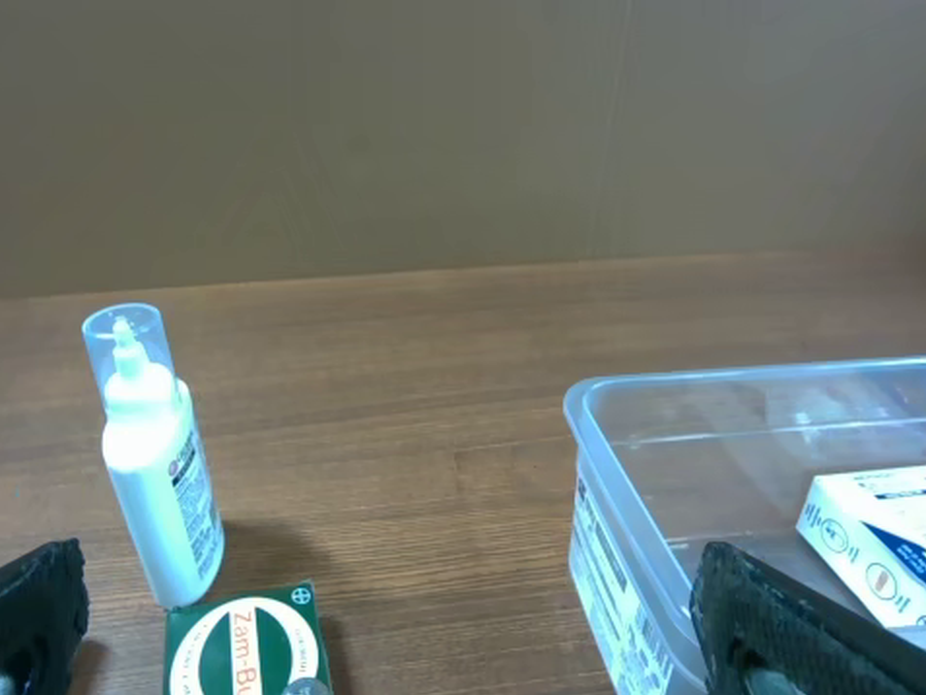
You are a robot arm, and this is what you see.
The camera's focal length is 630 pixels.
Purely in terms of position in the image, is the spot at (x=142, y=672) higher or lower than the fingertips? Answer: In the image, the spot at (x=142, y=672) appears lower than the fingertips.
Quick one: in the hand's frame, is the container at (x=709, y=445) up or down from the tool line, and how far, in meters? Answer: In the gripper's frame, the vertical correction needed to align with the container at (x=709, y=445) is 0.095 m down.
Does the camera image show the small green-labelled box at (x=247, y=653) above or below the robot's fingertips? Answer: In the camera image, the small green-labelled box at (x=247, y=653) is below the robot's fingertips.
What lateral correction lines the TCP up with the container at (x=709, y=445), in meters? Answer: 0.146 m to the right to line up with the container at (x=709, y=445).
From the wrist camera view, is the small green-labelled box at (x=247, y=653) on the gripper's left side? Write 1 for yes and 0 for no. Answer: 1
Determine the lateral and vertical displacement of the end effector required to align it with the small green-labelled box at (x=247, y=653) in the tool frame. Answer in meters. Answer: The alignment correction needed for the small green-labelled box at (x=247, y=653) in the gripper frame is 0.056 m to the left and 0.138 m down.
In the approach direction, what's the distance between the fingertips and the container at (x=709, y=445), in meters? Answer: Around 0.171 m to go.
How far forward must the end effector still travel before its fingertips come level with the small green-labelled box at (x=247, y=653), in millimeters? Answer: Looks like 95 mm.
